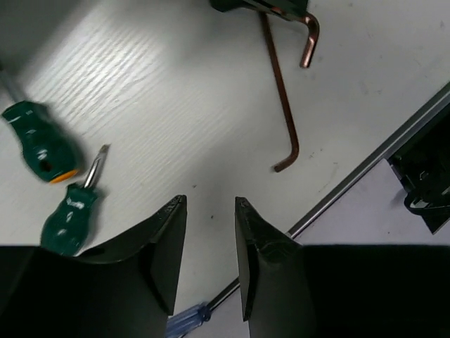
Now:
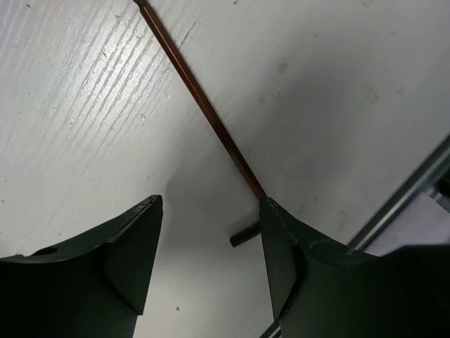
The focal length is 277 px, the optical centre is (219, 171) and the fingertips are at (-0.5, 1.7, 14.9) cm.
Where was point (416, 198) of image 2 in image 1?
[379, 163]
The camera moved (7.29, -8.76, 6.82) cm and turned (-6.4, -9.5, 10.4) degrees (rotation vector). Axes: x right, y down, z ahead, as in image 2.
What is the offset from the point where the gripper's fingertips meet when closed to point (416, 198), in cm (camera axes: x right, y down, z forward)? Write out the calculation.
In image 1: (379, 163)
Lens distortion: small
Corrected for the turn = (379, 163) rotated by (6.4, 9.5, -10.4) degrees = (443, 91)
Disparity in y = 91 - 198 = -107 px
Pixels from centre = 91 - 171 = -80 px
Depth = (focal length × move down - pixels from centre × move ahead) / disparity = (277 × (-8.76) - (-80) × 6.82) / (-107) = (-2426.52 - (-545.6)) / (-107) = -1880.92 / (-107) = 17.6 cm
Right of the camera ≈ 12.7 cm
Down from the camera ≈ 1.7 cm
Offset = (right, down, depth) - fingertips = (12.7, 1.7, 17.6) - (-0.5, 1.7, 14.9) = (13.2, 0.0, 2.7) cm
Between the fingers? no
